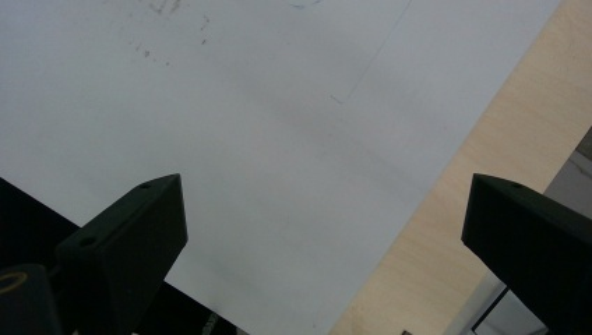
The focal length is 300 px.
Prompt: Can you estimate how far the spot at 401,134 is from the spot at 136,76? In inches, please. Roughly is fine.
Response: roughly 11 inches

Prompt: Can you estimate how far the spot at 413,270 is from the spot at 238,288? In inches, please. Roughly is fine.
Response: roughly 8 inches

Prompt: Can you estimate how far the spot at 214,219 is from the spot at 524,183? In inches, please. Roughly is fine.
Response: roughly 14 inches

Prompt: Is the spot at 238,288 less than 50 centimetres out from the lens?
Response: yes

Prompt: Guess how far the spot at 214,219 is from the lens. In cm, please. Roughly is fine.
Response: I'd say 33 centimetres.

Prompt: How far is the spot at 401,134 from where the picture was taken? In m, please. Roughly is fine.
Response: It's about 0.33 metres away.

